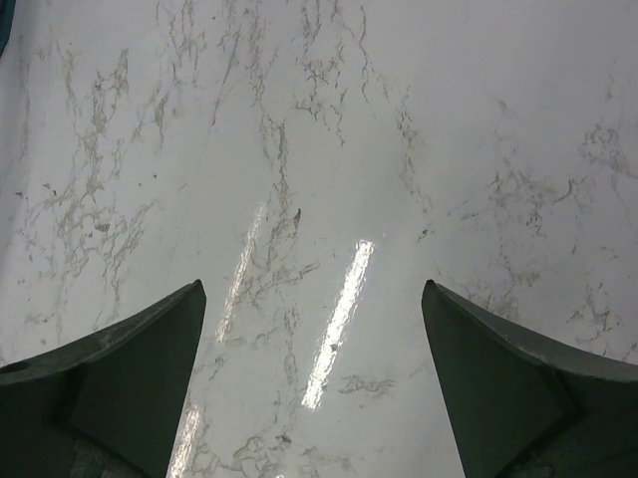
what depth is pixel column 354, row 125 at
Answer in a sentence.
That's 26.8 cm.
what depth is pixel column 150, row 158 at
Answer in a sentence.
That's 37.2 cm.
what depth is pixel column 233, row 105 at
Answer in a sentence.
That's 32.3 cm.
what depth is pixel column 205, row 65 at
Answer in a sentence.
That's 34.1 cm.
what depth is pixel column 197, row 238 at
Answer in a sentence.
That's 33.5 cm.
